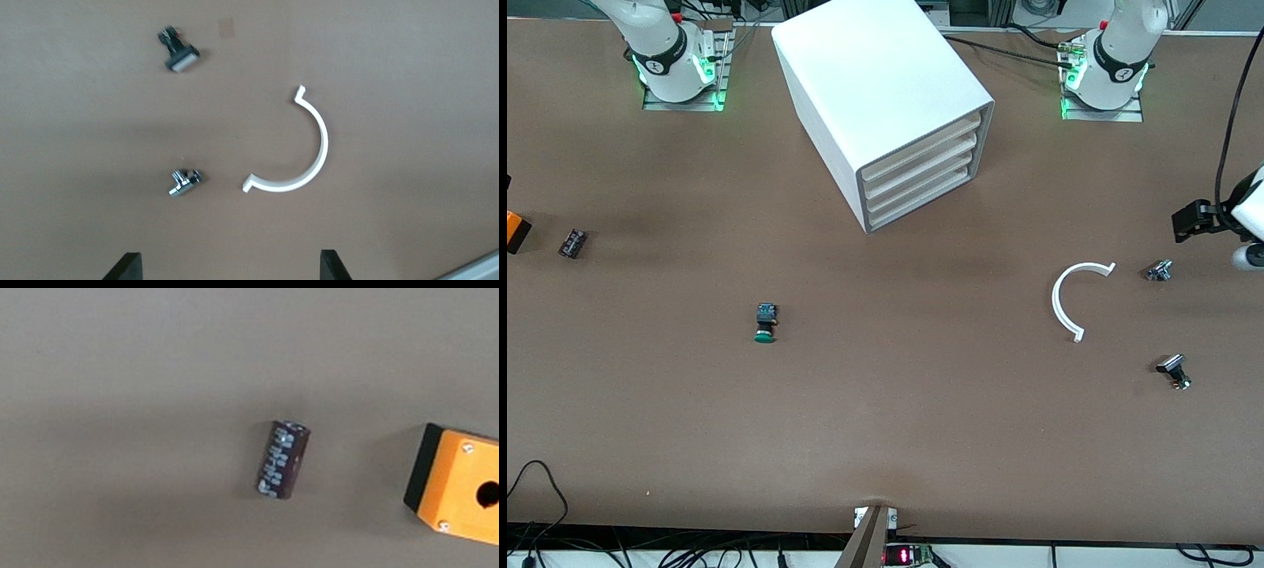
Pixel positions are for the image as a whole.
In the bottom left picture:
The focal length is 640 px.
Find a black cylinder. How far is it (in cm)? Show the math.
Position in the image: (282, 458)
Opposite edges: (271, 495), (293, 421)
Span in pixels = sqrt((293 - 271)^2 + (495 - 421)^2) = 77 px
Actual span: about 6.5 cm
Distance from the camera = focal length * actual span / span in pixels = 640 * 6.5 / 77 = 54.0 cm
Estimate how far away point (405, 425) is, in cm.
55.8
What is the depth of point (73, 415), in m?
0.546
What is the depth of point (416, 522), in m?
0.573
